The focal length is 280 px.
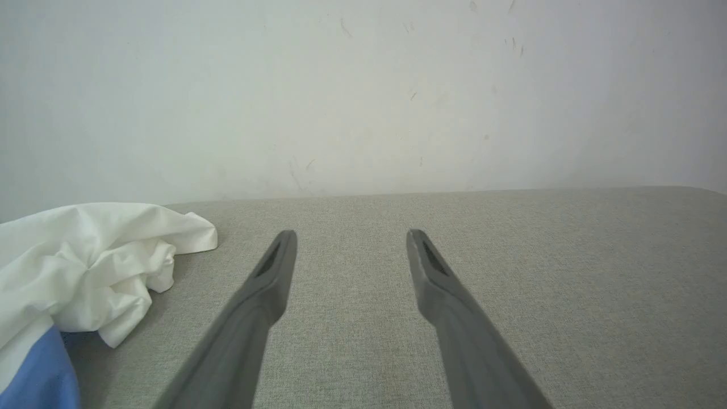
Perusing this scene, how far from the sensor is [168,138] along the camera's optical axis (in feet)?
1.741

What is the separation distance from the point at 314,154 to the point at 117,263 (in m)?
0.371

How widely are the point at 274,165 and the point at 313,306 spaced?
1.258ft

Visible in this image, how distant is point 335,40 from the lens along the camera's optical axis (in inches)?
17.77

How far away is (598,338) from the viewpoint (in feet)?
0.712

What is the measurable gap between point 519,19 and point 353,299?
0.503 meters

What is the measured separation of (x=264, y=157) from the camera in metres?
0.561

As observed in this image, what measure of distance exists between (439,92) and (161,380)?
53.2cm

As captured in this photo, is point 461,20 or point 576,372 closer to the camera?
point 576,372

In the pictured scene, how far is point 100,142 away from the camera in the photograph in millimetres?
529

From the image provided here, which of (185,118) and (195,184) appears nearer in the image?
(185,118)

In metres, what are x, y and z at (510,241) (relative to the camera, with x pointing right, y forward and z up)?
(0.174, 0.325, -0.050)

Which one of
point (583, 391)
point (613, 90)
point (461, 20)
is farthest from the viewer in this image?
point (613, 90)

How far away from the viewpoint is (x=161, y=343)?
23.0 cm

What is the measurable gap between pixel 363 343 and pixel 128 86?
57.5 centimetres

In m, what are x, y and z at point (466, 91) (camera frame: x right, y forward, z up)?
(0.190, 0.505, 0.194)

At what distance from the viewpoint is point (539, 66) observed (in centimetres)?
48.3

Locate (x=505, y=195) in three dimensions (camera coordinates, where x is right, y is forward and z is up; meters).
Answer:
(0.228, 0.443, 0.006)

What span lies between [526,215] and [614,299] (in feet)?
0.485

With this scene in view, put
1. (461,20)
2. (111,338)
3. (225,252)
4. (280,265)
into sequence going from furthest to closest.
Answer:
(461,20)
(225,252)
(111,338)
(280,265)

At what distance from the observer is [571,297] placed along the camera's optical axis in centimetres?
25.1

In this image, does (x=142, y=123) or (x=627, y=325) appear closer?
(x=627, y=325)

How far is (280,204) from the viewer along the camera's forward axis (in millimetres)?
436
